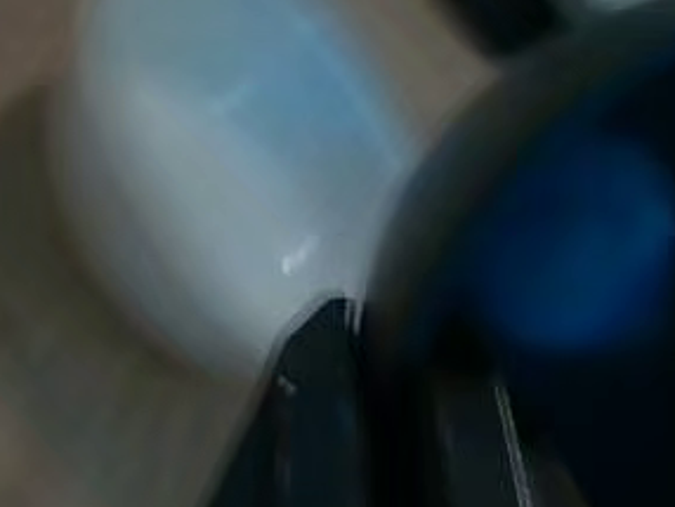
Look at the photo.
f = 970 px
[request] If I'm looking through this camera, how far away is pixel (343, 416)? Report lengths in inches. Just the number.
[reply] 2.8
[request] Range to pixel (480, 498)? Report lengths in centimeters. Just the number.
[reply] 6.5
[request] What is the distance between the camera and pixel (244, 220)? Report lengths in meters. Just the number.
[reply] 0.308
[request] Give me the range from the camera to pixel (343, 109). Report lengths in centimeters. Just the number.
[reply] 34.3
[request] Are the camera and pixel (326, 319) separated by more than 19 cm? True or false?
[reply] False.
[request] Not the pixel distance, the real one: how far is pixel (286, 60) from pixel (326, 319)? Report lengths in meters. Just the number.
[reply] 0.266
